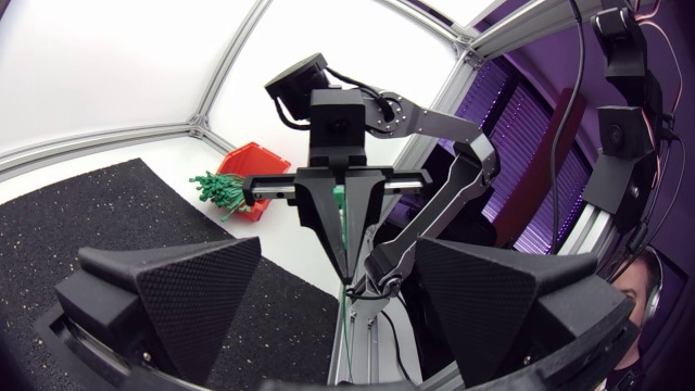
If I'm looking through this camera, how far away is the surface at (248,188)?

About 0.194 m

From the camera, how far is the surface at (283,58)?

About 0.758 m

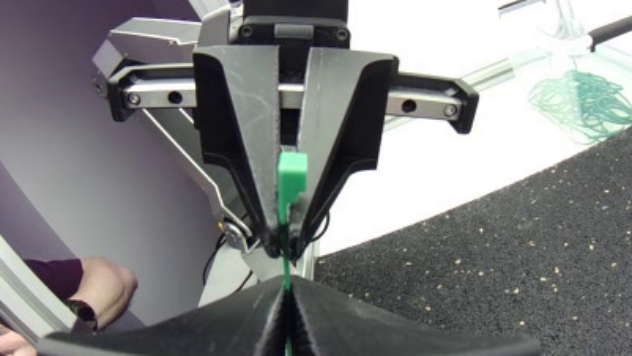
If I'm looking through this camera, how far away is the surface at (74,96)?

About 1.464 m

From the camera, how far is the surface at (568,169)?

About 0.397 m

